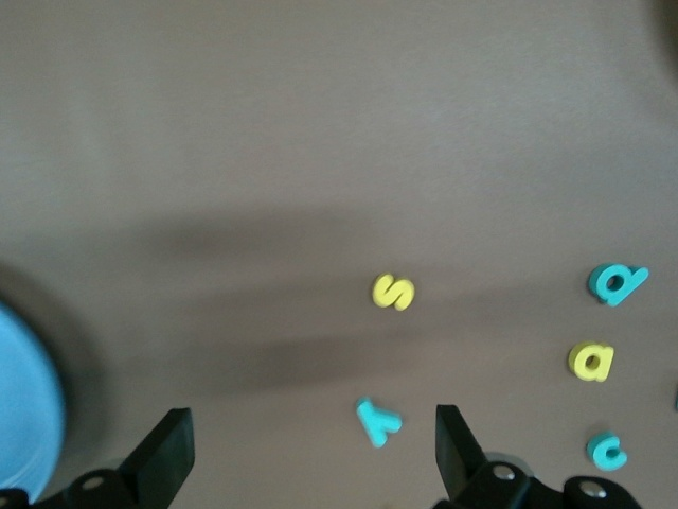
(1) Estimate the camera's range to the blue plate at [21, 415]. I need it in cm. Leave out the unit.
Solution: 27.2
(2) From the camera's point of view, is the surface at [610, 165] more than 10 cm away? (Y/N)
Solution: Y
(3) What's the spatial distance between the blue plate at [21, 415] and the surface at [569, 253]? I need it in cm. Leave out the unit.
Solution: 37.7
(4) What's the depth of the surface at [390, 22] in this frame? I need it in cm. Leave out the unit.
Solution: 23.5
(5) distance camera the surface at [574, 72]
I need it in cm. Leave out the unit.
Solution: 24.2
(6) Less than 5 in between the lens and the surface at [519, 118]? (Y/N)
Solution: N
